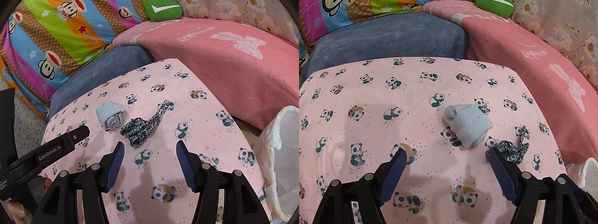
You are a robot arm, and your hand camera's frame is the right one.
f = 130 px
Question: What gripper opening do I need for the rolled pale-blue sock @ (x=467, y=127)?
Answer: 4.9cm.

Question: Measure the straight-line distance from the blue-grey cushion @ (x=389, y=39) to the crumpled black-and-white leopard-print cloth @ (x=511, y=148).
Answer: 47.5cm.

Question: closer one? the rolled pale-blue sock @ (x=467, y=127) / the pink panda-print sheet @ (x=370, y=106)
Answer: The rolled pale-blue sock.

